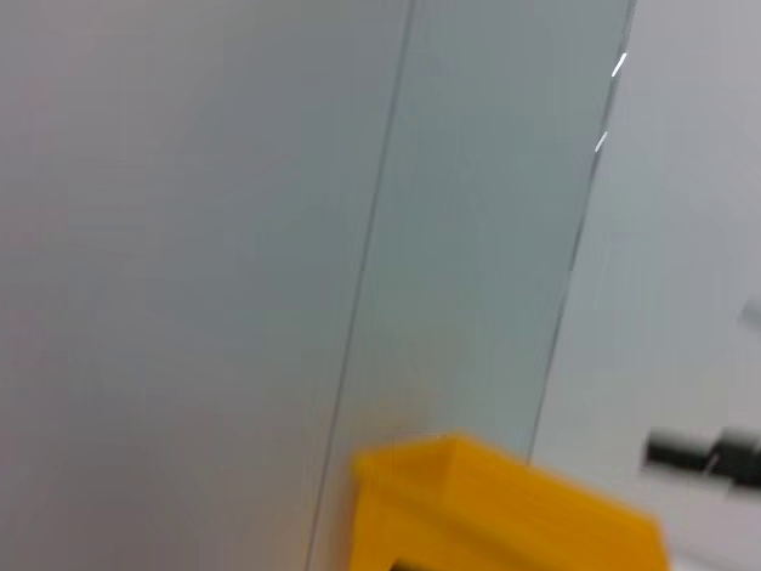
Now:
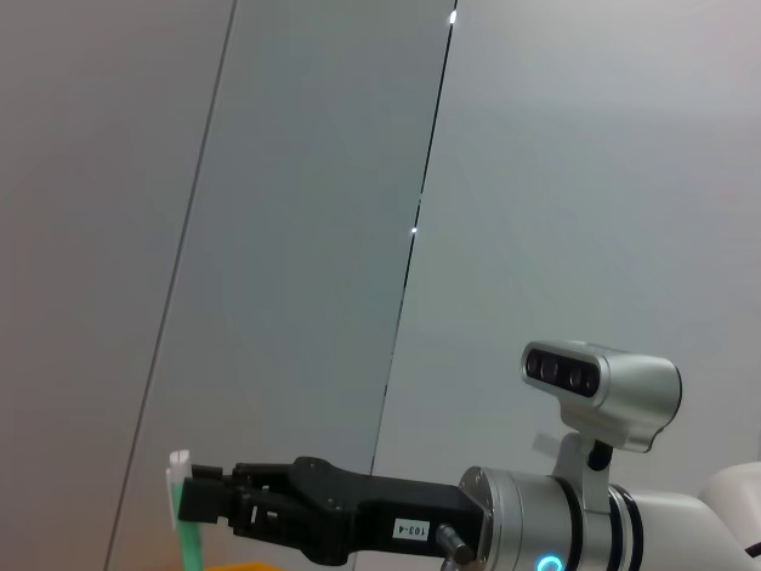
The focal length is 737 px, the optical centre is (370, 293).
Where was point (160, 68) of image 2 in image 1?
out of view
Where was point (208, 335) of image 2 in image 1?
[397, 257]
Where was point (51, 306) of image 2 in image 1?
[263, 250]
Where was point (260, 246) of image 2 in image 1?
[443, 157]
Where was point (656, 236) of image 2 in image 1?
out of view
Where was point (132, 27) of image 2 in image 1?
out of view
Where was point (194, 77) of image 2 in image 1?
out of view
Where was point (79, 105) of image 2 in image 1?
[277, 38]
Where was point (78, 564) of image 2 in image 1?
[296, 479]
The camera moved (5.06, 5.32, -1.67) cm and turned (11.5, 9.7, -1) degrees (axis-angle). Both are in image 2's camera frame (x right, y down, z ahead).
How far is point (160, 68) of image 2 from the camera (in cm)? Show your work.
In image 1: out of view, so can't triangulate
Depth ≈ 50.9 cm
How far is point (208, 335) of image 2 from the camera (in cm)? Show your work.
In image 1: (397, 257)
Lens distortion: small
Without the rotation = (397, 257) rotated by (-11.5, -9.7, 1) degrees = (270, 406)
Shift in y = 406 − 335 = 71 px
Pixels from centre = 406 − 293 = 113 px
Depth = (focal length × move down − pixels from centre × move ahead) ÷ shift = (737 × 5.32 − 113 × (-1.67)) ÷ 71 = (3920.84 − (-188.71)) ÷ 71 = 4109.55 ÷ 71 = 57.9 cm
